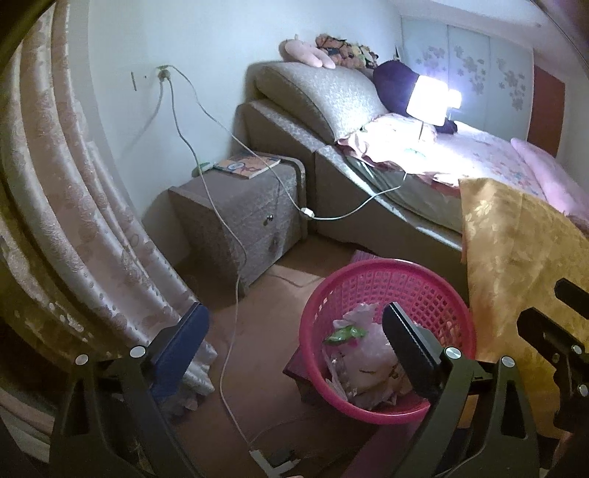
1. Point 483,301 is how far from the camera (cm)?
18.9 centimetres
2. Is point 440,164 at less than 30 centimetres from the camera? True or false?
False
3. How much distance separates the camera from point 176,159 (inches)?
31.7 inches
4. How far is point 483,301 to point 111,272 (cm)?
58.4 centimetres
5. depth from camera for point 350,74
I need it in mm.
1126 millimetres
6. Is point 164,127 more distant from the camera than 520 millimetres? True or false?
True
